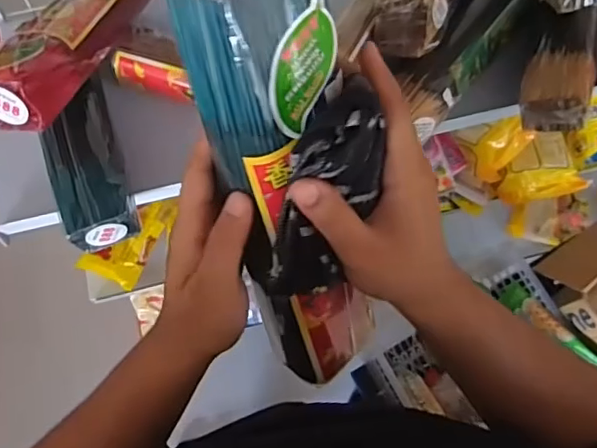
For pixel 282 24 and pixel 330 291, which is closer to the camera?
pixel 282 24

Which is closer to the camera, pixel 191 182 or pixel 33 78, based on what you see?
pixel 191 182

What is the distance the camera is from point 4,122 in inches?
19.09

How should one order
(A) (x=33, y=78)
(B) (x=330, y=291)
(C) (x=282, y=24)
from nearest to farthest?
(C) (x=282, y=24) → (B) (x=330, y=291) → (A) (x=33, y=78)

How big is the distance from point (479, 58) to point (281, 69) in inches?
16.82

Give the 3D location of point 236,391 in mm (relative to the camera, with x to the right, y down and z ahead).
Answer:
(-154, 400, 1340)

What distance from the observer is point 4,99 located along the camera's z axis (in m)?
0.462

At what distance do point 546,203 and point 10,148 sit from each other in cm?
122.3

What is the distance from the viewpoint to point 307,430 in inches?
19.48

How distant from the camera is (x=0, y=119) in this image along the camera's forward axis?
1.559ft

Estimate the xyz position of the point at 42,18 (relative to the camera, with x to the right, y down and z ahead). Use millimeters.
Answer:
(-254, -203, 513)

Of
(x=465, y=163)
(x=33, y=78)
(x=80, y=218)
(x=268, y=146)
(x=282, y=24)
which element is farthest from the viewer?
(x=465, y=163)

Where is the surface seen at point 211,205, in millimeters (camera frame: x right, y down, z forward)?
(-51, -11, 314)

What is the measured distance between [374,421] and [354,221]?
10.71 inches

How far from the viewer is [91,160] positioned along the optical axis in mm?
535

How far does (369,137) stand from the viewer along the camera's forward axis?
273mm

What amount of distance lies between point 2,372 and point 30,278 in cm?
30.4

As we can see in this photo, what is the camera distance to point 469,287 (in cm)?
33.8

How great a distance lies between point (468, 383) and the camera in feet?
1.267

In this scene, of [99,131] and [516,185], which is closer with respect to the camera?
[99,131]

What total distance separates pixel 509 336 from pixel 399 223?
125 millimetres

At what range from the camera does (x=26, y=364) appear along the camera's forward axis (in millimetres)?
1573

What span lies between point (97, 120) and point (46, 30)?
10.4 cm
